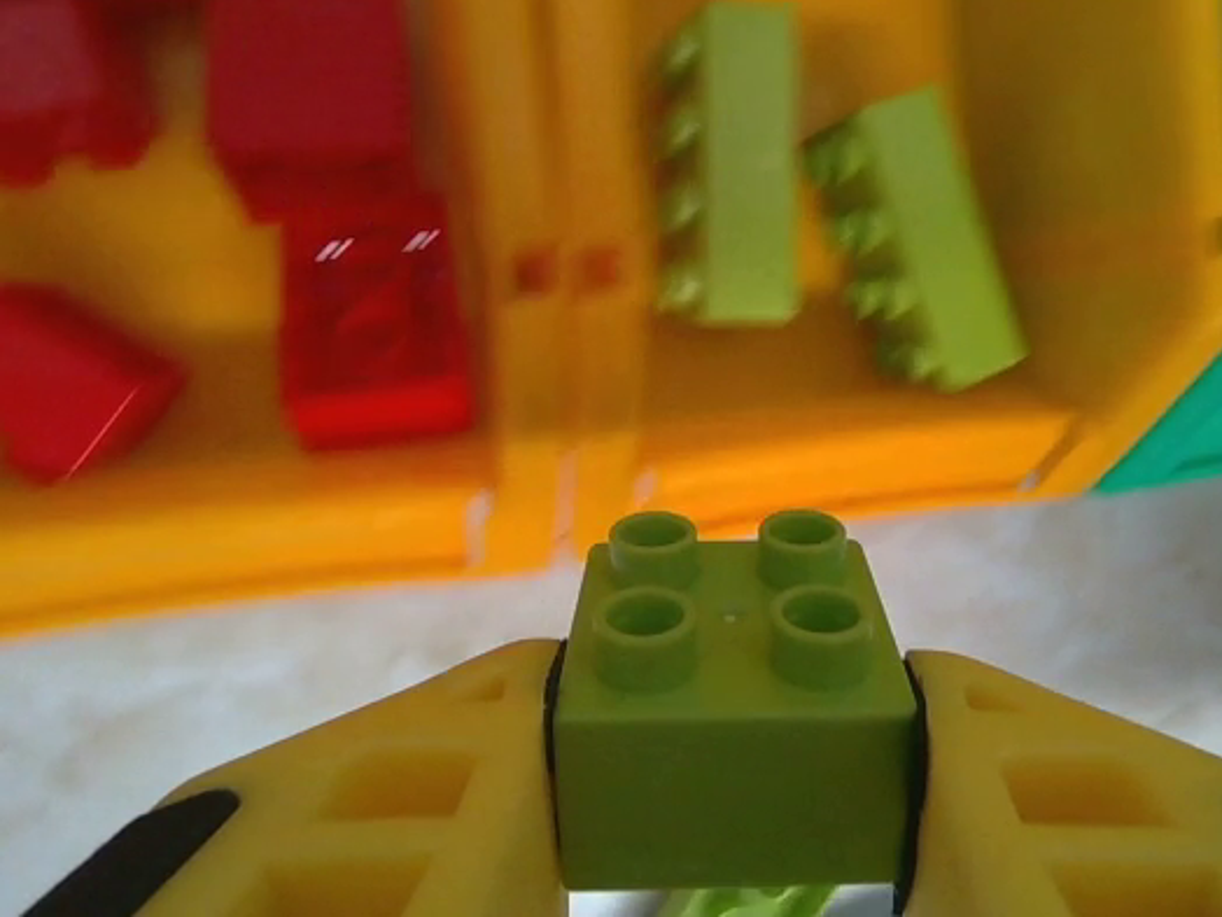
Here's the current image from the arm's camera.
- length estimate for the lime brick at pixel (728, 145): 2.5 in
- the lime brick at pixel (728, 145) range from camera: 7.2 in
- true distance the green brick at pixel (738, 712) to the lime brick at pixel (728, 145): 5.0 in
